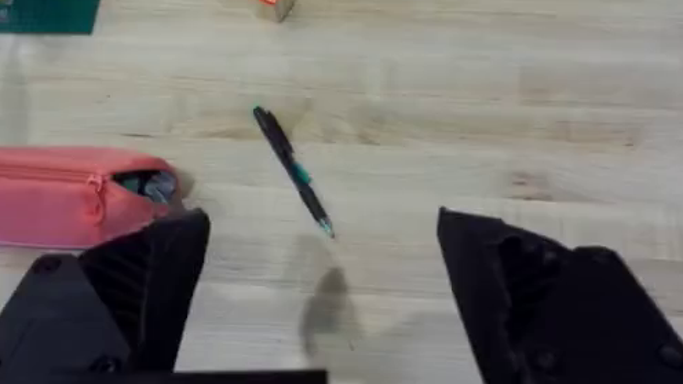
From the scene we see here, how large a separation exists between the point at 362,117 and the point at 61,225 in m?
0.277

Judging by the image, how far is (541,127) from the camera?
1.529ft

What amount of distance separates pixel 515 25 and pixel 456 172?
0.165 metres

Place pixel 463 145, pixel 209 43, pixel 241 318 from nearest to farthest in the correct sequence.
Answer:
pixel 241 318 → pixel 463 145 → pixel 209 43

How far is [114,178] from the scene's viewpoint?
39.0 centimetres

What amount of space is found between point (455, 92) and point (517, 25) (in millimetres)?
95

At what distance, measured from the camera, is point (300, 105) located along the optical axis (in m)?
0.484

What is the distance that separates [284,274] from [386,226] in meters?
0.099

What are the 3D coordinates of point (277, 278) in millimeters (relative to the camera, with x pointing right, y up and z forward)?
(-56, -76, 439)

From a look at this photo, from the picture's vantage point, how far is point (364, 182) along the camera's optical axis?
1.508ft

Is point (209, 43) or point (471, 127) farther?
point (209, 43)

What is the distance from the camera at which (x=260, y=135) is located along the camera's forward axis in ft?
1.565

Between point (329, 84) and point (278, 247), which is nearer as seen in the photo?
point (278, 247)

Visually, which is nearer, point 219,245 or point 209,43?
point 219,245

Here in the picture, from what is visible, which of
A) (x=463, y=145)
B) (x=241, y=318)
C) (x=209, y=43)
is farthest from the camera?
(x=209, y=43)

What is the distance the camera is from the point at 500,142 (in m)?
0.464

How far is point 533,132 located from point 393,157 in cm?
12.9

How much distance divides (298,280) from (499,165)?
206 mm

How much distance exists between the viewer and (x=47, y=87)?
1.651 ft

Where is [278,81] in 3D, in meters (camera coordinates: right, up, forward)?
(-0.062, 0.109, 0.492)

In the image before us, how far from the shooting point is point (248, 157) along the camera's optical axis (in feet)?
1.547

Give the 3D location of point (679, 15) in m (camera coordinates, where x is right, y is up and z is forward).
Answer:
(0.321, 0.168, 0.491)

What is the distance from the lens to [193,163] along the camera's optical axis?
47.3 centimetres
